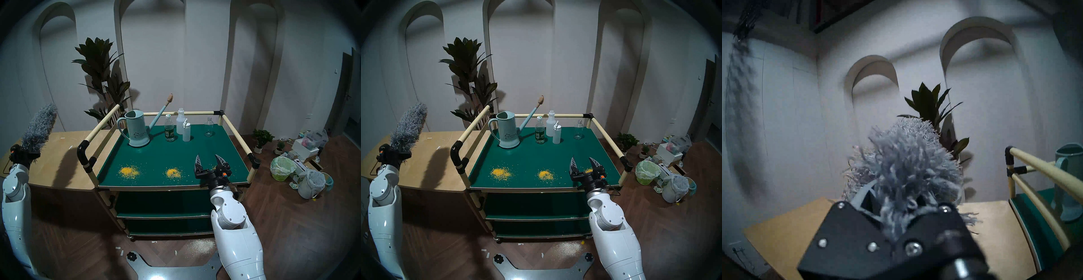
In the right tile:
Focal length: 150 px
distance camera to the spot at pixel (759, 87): 1.187 metres
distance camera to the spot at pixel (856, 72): 1.936 metres
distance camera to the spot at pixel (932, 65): 1.440 metres
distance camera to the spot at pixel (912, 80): 1.527 metres
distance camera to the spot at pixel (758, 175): 1.112 metres
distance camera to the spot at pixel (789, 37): 1.518 metres
